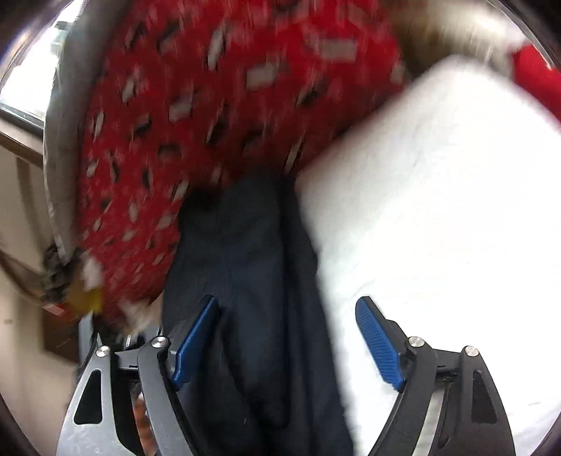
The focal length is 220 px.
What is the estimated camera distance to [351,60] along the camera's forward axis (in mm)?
168

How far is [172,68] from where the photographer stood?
15.3 cm

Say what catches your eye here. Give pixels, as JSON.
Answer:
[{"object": "grey board", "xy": [63, 147]}]

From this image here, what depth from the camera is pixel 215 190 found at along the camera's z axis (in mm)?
301

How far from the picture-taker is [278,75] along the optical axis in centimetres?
18.3

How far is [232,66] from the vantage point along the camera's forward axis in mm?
167

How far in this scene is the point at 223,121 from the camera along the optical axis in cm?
22.1

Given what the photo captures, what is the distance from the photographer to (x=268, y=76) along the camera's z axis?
183 millimetres

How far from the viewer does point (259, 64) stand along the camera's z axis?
0.169 meters
